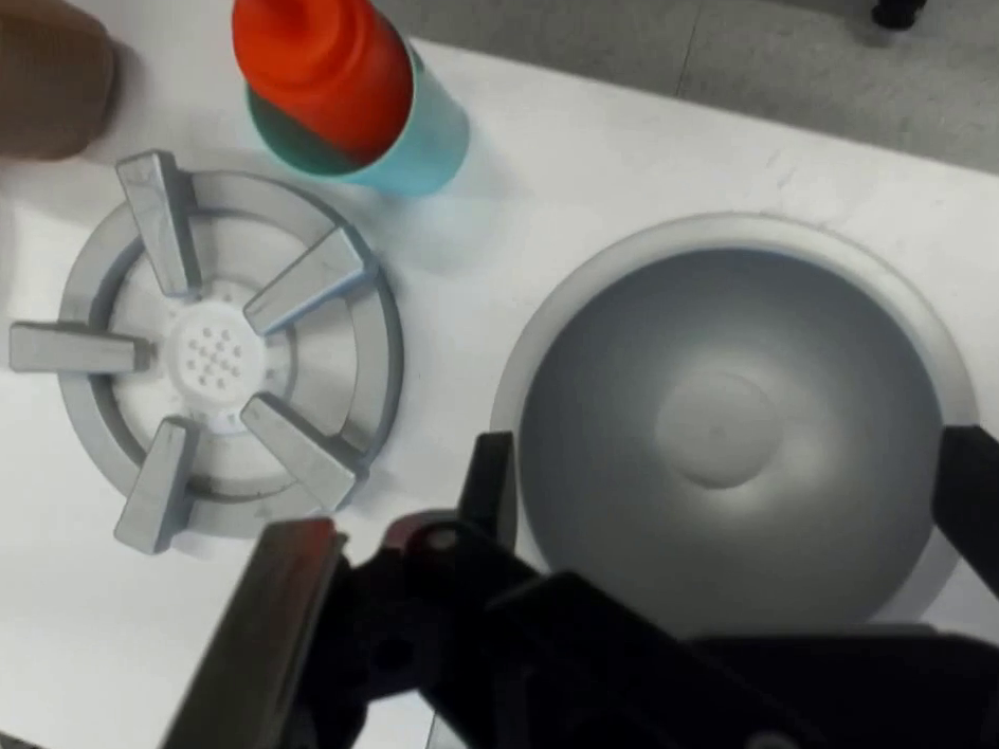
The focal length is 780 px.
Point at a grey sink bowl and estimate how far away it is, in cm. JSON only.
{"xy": [733, 391], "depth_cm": 31.2}
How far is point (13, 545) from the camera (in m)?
0.33
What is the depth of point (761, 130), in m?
0.27
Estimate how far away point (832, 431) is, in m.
0.29
